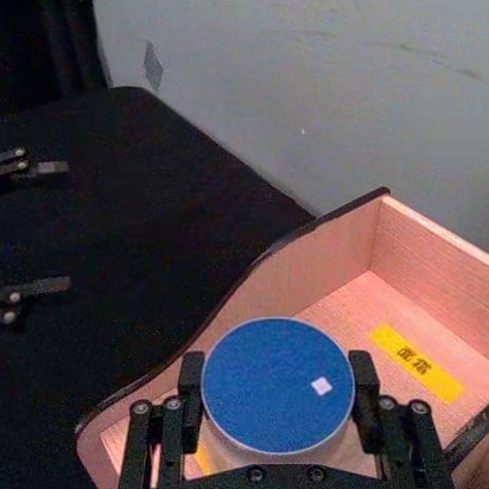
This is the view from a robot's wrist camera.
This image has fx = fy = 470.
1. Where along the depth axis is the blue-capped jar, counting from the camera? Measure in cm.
14 centimetres
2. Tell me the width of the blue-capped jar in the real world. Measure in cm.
5 centimetres
